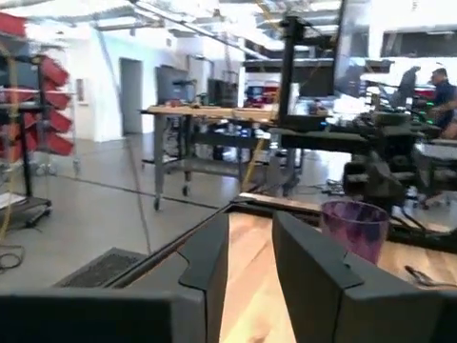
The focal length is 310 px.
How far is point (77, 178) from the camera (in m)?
4.10
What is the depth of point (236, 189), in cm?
396.3
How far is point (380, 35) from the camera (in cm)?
481.9
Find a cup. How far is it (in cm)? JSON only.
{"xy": [356, 229], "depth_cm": 39.7}
